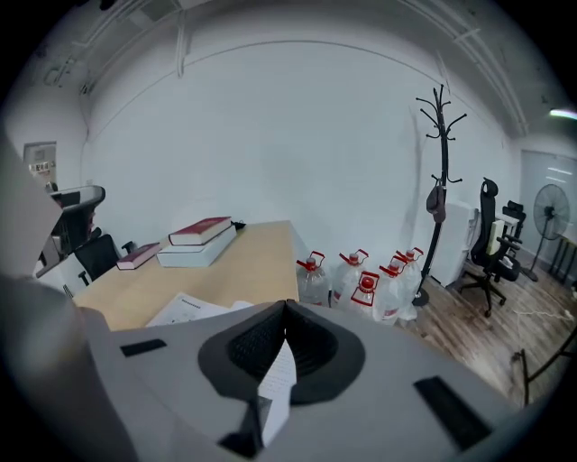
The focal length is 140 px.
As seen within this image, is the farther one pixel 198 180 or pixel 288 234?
pixel 198 180

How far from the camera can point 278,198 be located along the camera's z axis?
852 millimetres

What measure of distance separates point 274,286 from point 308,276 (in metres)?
0.535

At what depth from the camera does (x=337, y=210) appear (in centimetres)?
88.2

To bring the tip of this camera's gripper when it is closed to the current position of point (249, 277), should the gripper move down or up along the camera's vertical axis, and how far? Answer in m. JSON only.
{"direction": "down", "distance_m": 0.069}

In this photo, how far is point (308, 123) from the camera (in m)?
0.693

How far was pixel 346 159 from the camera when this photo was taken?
2.526ft

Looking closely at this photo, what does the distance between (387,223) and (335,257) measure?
0.490 m

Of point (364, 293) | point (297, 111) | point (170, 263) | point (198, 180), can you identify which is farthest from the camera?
point (198, 180)

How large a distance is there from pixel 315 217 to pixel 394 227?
2.206 feet

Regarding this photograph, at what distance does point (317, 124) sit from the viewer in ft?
2.278

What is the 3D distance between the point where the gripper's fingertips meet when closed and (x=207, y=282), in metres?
0.332

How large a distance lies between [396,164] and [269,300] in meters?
1.159

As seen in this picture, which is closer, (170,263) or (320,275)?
(170,263)

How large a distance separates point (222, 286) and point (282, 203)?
646mm

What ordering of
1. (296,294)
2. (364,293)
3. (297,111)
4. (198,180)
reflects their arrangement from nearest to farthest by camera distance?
(296,294) → (364,293) → (297,111) → (198,180)

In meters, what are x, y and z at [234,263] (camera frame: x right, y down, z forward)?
(-0.180, 0.100, 0.438)

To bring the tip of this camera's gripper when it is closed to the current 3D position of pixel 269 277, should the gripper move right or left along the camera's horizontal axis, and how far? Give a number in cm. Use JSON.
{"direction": "left", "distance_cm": 4.4}

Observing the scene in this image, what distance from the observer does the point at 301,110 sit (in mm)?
663

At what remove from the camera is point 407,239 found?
97.1 cm

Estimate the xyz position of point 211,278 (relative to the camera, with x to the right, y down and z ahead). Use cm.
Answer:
(-22.6, 13.2, 36.0)

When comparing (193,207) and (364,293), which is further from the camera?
(193,207)

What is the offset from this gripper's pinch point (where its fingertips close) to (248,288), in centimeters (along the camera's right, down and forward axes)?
(-9.1, 8.3, 21.1)

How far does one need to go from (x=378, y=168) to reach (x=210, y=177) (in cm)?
113.6

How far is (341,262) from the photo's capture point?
1.006 meters

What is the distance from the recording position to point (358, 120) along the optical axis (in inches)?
26.67

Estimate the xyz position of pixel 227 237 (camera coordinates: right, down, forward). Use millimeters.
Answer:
(-281, 20, 603)
